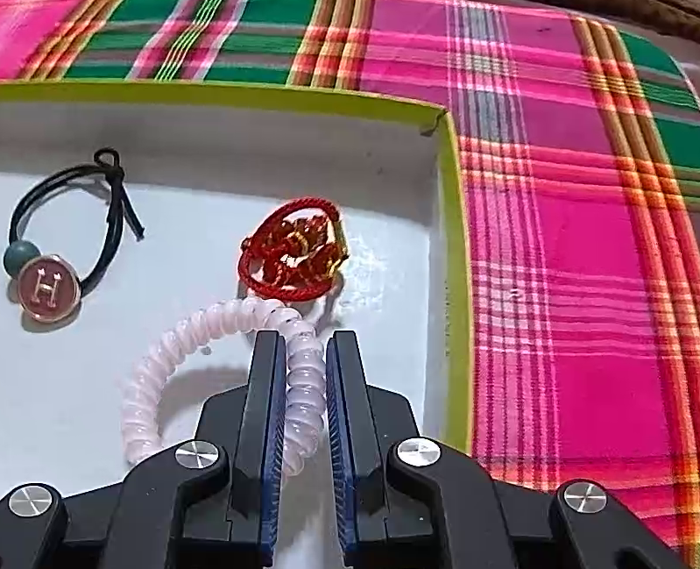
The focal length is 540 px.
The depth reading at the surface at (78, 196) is 18 cm.
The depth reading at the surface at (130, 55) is 23 cm.
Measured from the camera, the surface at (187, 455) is 8 cm away.
